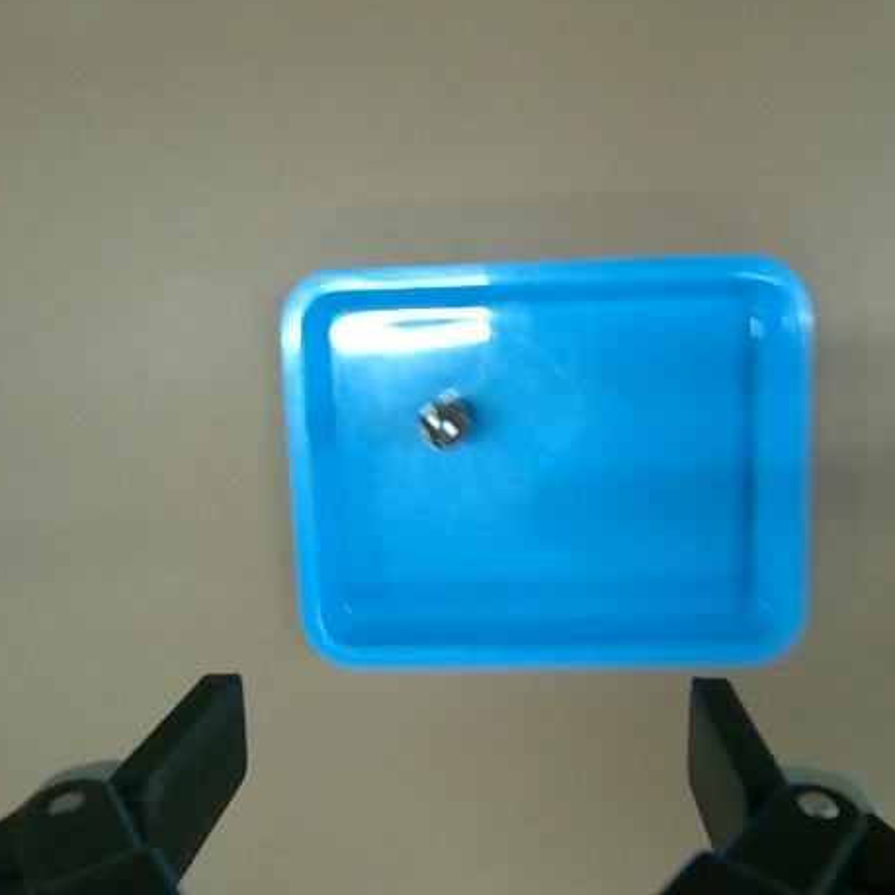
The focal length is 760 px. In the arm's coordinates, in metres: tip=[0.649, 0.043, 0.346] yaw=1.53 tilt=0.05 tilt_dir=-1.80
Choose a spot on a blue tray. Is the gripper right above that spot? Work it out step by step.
Blue tray: at (550, 456)
Spot straight below the gripper: (524, 483)
Gap right in the image ≈ 0.018 m
Gap up in the image ≈ 0.019 m
Image right, in the arm's axes = (cos(yaw), sin(yaw)) = (cos(1.53), sin(1.53)) = (0.041, 0.999)
Image up, in the arm's axes = (-sin(yaw), cos(yaw)) = (-0.999, 0.041)
Move = gap right × image right + gap up × image up = 0.018 × (0.041, 0.999) + 0.019 × (-0.999, 0.041) = (-0.018, 0.019) m
Goal = tip + move = (0.649, 0.043) + (-0.018, 0.019) = (0.631, 0.062) m
Length of the move = √((-0.018)² + 0.019²) = 0.026 m
Lined up (within 0.02 m)? 0.026 ≥ 0.02, so no
